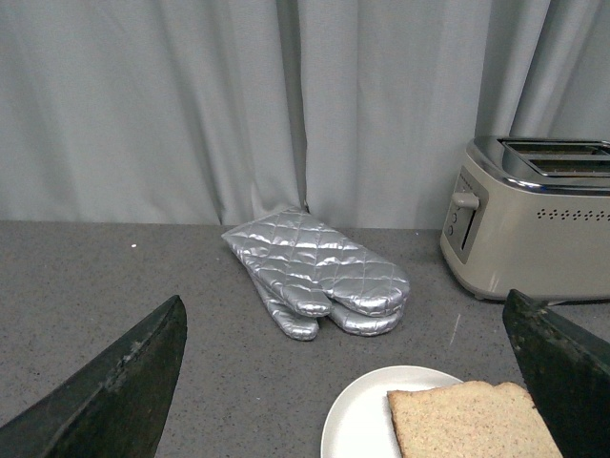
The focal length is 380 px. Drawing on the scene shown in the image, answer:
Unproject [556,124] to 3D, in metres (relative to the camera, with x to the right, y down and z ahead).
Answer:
(0.407, -0.178, 0.610)

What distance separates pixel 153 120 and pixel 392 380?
0.49 meters

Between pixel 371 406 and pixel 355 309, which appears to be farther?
pixel 355 309

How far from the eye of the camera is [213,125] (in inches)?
23.04

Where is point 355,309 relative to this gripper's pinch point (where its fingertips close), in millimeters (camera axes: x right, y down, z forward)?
(51, 73, 362)

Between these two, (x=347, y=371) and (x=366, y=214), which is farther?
(x=366, y=214)

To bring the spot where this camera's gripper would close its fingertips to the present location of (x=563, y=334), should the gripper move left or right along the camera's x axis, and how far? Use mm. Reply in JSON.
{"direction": "right", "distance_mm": 43}

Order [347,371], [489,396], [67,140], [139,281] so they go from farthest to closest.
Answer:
[67,140], [139,281], [347,371], [489,396]

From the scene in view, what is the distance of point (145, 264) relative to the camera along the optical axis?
57.3 cm

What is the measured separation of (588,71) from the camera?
56.1 centimetres

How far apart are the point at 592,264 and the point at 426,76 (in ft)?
1.07

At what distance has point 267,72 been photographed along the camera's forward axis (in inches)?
20.59

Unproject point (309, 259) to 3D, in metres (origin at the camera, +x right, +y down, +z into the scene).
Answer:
(0.007, 0.035, 0.549)

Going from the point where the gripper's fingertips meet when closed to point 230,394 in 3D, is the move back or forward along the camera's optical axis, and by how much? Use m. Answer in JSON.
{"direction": "forward", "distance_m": 0.290}

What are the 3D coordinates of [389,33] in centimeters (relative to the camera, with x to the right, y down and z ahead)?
(11.4, -27.0, 50.9)

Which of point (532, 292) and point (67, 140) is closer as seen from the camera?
point (532, 292)

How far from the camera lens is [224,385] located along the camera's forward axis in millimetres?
401

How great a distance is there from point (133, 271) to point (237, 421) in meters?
0.30

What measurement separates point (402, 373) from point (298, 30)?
1.486 feet

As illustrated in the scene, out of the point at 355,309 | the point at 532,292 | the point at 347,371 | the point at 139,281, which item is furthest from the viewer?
the point at 139,281

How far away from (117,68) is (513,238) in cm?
57.2

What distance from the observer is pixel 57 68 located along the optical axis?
534 mm

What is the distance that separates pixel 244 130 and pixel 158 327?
537 mm

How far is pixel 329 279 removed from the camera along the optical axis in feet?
1.65

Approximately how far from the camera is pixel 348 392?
15.03 inches

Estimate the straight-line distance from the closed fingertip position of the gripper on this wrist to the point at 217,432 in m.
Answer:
0.32

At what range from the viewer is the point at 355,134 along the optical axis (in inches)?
22.60
